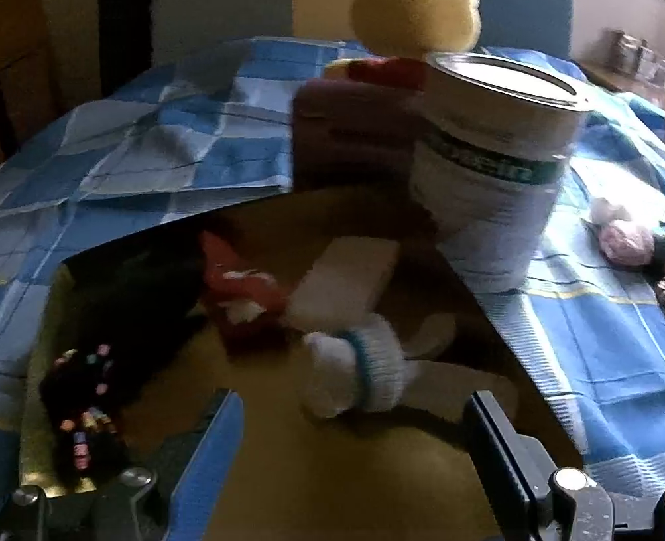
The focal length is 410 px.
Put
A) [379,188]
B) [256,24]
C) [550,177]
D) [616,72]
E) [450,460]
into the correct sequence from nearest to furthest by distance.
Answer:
[450,460] < [550,177] < [379,188] < [256,24] < [616,72]

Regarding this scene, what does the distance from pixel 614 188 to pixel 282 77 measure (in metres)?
0.553

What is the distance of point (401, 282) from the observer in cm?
30.6

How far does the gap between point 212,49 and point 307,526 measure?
0.814 metres

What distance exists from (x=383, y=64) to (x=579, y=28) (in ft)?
4.169

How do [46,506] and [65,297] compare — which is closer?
[46,506]

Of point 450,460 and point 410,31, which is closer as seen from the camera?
point 450,460

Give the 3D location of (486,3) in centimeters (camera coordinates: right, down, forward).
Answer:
(37.9, -68.1, 81.9)

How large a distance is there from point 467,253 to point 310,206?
13.3cm

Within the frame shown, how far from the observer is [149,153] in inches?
20.31

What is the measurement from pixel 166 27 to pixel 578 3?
132.9 centimetres

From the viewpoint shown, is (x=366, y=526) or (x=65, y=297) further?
(x=65, y=297)

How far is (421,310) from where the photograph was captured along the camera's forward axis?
28.7 cm

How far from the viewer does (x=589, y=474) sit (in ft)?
0.628

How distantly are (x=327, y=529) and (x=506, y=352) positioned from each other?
0.450 feet

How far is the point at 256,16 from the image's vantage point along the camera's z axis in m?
0.842

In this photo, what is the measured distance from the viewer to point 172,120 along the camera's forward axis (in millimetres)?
555

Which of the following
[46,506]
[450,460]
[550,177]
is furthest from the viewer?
[550,177]

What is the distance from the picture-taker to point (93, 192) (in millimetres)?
446

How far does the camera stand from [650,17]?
98.5 centimetres

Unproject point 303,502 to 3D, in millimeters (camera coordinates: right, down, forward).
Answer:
(-17, 126, 197)

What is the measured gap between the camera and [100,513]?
60mm

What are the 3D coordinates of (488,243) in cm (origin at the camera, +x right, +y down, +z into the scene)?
(11.5, -2.1, 28.5)
